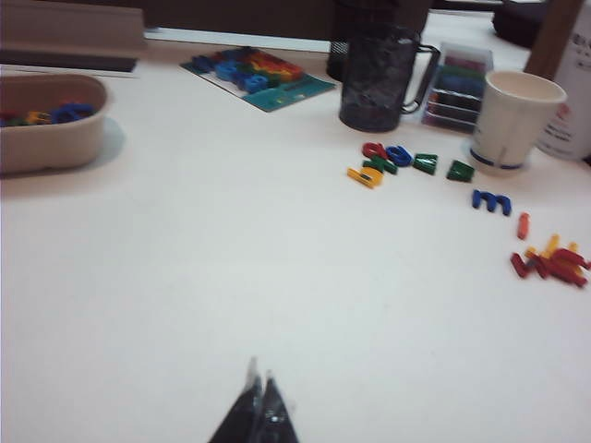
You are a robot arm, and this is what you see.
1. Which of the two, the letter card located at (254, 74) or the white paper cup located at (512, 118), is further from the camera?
The letter card
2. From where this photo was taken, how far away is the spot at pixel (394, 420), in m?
0.220 m
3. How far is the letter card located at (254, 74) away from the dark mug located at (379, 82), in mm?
183 mm
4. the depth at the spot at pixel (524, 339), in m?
0.270 m
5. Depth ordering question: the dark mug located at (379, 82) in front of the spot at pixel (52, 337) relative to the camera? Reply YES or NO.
NO
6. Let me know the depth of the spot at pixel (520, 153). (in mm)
406 mm
